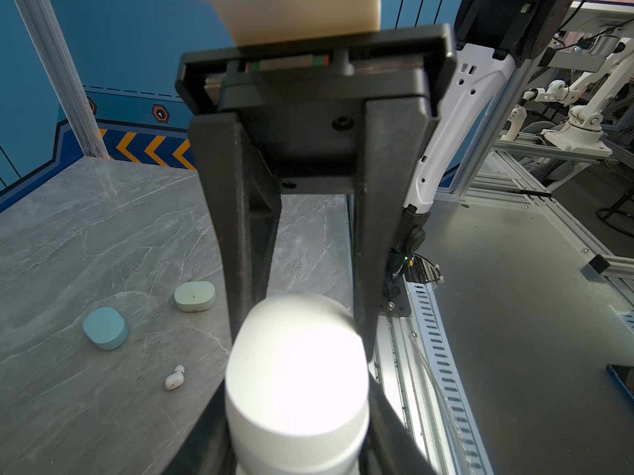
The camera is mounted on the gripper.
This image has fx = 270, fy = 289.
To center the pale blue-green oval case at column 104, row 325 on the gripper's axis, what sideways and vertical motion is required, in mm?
You'd move 263 mm left and 180 mm down.
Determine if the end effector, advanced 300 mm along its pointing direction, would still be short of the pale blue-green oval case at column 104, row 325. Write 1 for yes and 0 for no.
0
